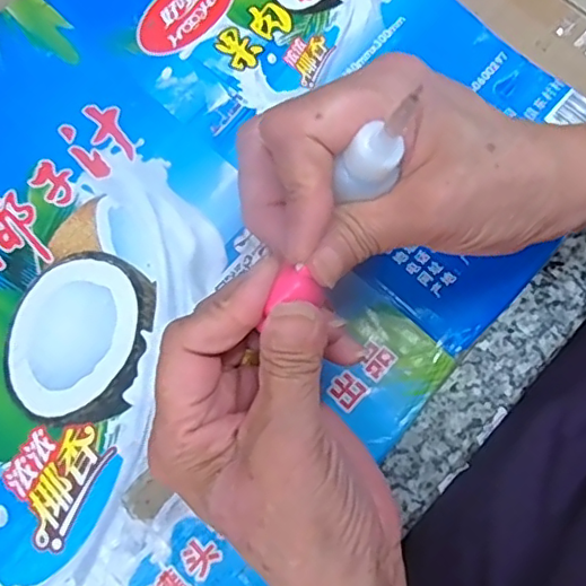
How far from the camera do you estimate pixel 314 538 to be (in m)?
0.201

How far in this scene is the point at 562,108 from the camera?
30.9cm

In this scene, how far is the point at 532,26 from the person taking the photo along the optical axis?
0.324 metres

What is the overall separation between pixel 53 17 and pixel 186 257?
149 mm

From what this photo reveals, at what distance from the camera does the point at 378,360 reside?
11.38 inches

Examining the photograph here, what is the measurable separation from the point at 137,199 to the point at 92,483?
134 millimetres

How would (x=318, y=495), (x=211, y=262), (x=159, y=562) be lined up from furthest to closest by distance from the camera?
(x=211, y=262) → (x=159, y=562) → (x=318, y=495)

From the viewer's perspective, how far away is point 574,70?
1.043 ft

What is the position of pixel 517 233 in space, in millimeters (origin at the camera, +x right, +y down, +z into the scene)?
(77, -21, 215)

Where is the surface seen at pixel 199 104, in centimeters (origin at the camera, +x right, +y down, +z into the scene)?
(-4.7, -9.6, 31.6)

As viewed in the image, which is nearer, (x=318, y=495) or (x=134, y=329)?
(x=318, y=495)

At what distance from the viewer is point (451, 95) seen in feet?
0.666

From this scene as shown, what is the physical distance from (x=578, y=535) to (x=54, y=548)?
8.81 inches

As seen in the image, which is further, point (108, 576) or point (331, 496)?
point (108, 576)

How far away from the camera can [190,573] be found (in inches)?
10.77

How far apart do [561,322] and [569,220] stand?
96 mm

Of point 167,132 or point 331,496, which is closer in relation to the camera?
point 331,496

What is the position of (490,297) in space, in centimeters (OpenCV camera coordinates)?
(9.4, 0.2, 29.7)

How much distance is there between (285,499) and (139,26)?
0.826 ft

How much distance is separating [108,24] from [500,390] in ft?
0.885

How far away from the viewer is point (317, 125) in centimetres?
19.1

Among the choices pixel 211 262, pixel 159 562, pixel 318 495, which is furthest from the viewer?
pixel 211 262

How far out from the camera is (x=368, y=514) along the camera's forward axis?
0.708 ft
